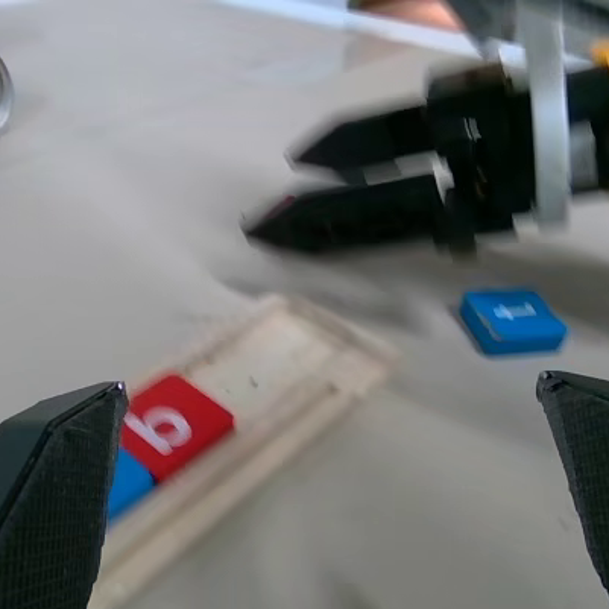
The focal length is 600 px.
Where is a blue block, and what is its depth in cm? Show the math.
Location: (511, 322)
Edges: (465, 322), (562, 322)
Size in the image = 562 - 465 = 97 px
Physical size: about 3.5 cm
Distance from the camera = focal length * physical size / size in the image = 600 * 3.5 / 97 = 21.6 cm
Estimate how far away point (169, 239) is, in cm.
26.4
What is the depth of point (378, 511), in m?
0.165
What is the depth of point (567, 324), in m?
0.235
